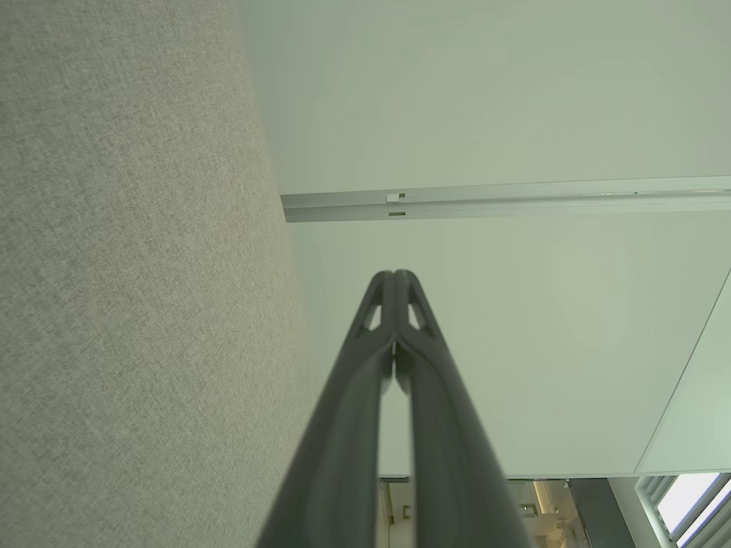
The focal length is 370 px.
If I'm looking through this camera, how far away is pixel [148, 479]? Answer: approximately 7.8 inches
Could you estimate how far pixel [616, 224] is from the camera? Answer: approximately 25.2 inches
Determine the distance from pixel [602, 324] to pixel [328, 137]. Answer: approximately 27.0 inches
Need depth of pixel [205, 211] from the camera. Answer: approximately 10.0 inches
